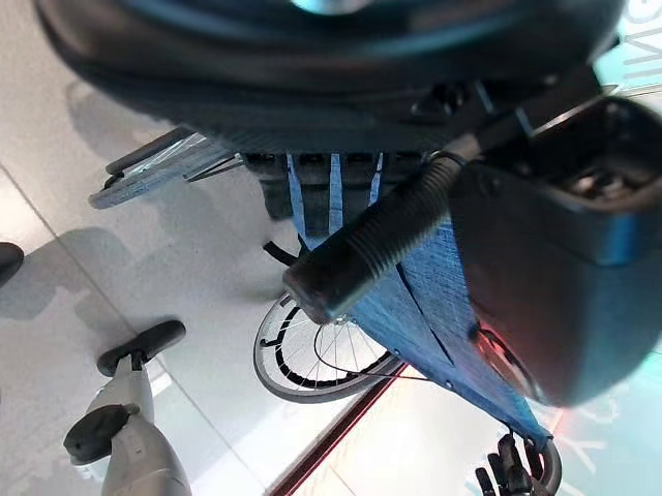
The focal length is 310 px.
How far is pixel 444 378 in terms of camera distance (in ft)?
1.552

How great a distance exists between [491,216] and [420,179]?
52mm

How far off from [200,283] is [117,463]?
0.444 m

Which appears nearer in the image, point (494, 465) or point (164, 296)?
point (494, 465)

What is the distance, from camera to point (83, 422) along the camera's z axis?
1.413 ft

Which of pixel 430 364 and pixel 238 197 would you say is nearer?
pixel 430 364

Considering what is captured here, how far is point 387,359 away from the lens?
0.633 meters

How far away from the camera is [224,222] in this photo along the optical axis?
0.777m

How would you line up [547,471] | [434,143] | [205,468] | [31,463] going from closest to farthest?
[434,143] → [547,471] → [31,463] → [205,468]

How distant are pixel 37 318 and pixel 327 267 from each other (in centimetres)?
77.0

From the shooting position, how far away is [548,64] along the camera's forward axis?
0.048 m

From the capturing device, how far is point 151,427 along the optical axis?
0.430m

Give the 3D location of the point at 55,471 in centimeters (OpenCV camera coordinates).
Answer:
(-61.8, 45.7, 65.0)

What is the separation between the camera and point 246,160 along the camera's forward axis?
10.8cm

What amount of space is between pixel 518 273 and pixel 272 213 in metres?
0.110

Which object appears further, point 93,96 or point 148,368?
point 148,368

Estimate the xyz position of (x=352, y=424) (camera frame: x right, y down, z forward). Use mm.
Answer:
(24, 637, 1195)

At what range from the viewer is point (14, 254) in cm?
54.6

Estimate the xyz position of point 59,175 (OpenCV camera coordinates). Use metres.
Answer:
(-0.524, -0.150, 0.571)

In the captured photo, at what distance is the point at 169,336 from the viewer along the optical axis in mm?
727

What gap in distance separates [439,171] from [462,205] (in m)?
0.044

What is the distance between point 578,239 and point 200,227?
0.794 m

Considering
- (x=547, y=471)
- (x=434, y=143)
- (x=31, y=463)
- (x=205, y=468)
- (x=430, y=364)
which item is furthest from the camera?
(x=205, y=468)
